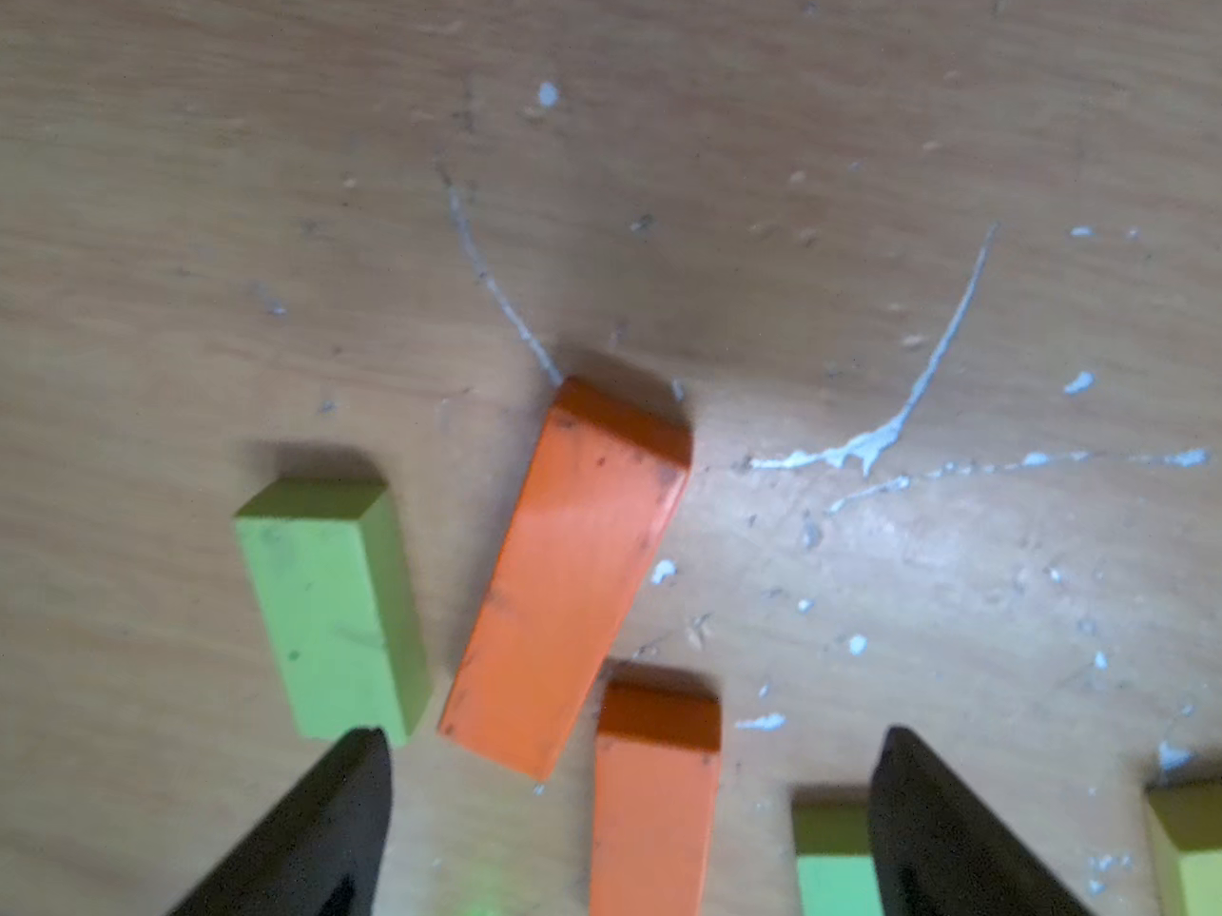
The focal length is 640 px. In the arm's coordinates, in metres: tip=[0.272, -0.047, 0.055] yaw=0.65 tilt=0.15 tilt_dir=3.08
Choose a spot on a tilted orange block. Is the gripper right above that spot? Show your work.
Tilted orange block: at (572, 575)
Where the gripper would land: (634, 597)
Gap right in the picture ~ -0.013 m
Gap up in the picture ~ 0.003 m
Picture right, in the arm's axes = (cos(yaw), sin(yaw)) = (cos(0.65), sin(0.65)) = (0.796, 0.605)
Picture up, in the arm's axes = (-sin(yaw), cos(yaw)) = (-0.605, 0.796)
Move = gap right * picture right + gap up * picture up = -0.013 * (0.796, 0.605) + 0.003 * (-0.605, 0.796) = (-0.012, -0.005) m
New position = tip + move = (0.272, -0.047) + (-0.012, -0.005) = (0.260, -0.052) m
Length of the move = sqrt((-0.012)**2 + (-0.005)**2) = 0.013 m
Lined up (within 0.02 m)? 0.013 < 0.02, so yes
